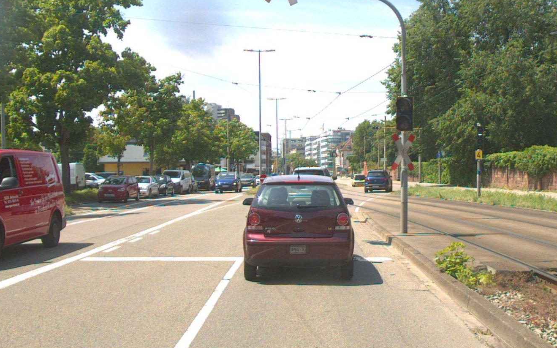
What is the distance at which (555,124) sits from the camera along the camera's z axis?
55.9 metres

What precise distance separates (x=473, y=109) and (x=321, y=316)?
48.9m

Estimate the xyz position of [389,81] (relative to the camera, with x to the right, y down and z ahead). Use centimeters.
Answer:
(1065, -840, 6460)

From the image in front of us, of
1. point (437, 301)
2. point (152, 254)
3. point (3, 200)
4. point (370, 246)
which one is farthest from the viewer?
point (370, 246)

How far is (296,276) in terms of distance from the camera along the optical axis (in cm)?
990

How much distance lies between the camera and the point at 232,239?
1592 centimetres

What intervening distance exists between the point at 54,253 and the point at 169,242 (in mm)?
2625

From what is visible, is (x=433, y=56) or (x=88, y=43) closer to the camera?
(x=88, y=43)

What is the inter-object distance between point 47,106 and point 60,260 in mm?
24840

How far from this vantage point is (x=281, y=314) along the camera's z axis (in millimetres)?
7419

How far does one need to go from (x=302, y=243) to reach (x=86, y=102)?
29301mm

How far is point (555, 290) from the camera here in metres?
8.85

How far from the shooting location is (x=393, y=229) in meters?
16.5

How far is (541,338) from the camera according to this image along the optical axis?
569 cm

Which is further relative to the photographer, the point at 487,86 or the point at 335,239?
the point at 487,86

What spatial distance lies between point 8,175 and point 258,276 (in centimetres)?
613

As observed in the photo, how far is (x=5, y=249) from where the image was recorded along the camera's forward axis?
1207 centimetres

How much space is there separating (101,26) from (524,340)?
3957cm

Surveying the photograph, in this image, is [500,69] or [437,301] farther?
[500,69]

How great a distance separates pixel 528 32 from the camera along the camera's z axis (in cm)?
5351

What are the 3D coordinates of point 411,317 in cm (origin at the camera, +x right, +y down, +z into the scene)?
(144, 148, 731)

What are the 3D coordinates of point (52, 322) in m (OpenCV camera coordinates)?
(-2.32, 1.45, 7.18)

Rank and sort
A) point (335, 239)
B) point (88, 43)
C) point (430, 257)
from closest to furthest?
point (335, 239), point (430, 257), point (88, 43)
